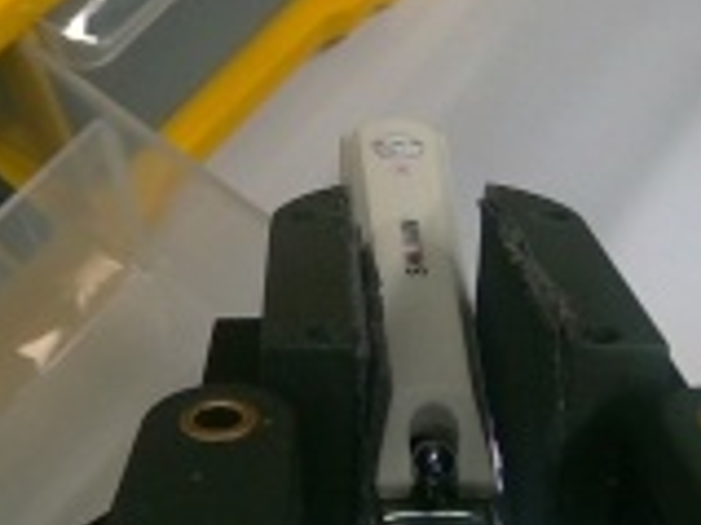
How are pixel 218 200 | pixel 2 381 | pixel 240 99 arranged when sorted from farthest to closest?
pixel 240 99 → pixel 2 381 → pixel 218 200

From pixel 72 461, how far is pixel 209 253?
0.080 m

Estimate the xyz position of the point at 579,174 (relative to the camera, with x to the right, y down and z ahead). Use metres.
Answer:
(0.075, -0.029, 0.315)

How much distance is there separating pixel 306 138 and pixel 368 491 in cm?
24.3

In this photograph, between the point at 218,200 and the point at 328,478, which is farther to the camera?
the point at 218,200

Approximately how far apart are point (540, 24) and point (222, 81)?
121 millimetres

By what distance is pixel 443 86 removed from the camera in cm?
32.8

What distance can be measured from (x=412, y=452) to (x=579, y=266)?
23 mm

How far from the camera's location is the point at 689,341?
29.1cm

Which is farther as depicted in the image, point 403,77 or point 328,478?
point 403,77

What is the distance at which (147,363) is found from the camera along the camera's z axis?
0.281 m

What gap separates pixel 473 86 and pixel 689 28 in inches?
3.33

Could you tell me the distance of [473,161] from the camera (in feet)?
1.037

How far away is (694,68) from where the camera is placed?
1.100 feet

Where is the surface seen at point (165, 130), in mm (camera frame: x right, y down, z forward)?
(-56, -40, 287)

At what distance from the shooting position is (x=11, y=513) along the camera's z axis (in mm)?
260

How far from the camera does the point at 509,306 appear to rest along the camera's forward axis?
3.47 inches

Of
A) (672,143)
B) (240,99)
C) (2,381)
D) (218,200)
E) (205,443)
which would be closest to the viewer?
(205,443)

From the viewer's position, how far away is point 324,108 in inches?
12.69

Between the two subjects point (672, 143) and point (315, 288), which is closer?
point (315, 288)

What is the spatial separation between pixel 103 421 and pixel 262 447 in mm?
216

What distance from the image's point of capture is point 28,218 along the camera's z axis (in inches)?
7.72

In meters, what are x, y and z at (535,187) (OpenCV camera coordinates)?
(0.060, -0.025, 0.313)
